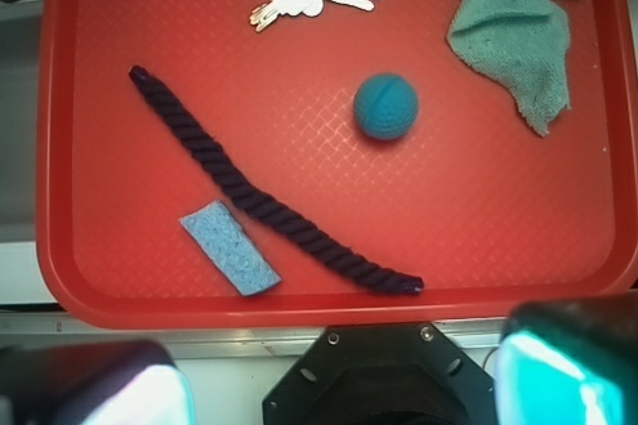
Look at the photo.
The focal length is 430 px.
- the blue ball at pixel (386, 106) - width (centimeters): 4
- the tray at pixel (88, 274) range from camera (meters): 0.28
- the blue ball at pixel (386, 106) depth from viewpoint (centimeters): 25
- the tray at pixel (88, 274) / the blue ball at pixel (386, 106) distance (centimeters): 22
